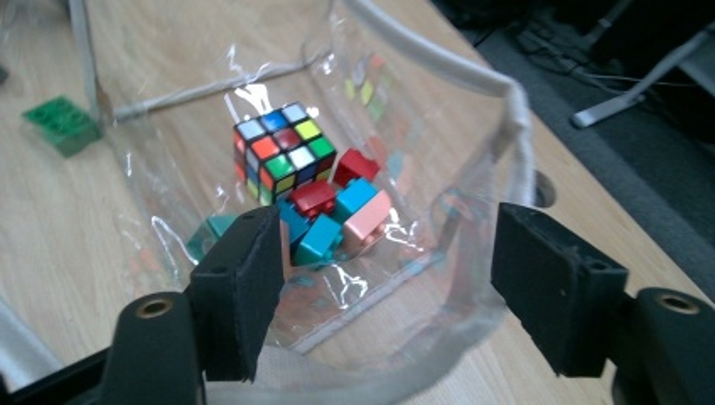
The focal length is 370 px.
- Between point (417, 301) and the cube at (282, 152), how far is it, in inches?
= 6.2
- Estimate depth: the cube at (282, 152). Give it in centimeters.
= 26.2
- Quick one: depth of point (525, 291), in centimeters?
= 8.4
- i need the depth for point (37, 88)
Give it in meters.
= 0.304
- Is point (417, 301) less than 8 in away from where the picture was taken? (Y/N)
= N.
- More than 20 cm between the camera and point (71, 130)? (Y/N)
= Y.
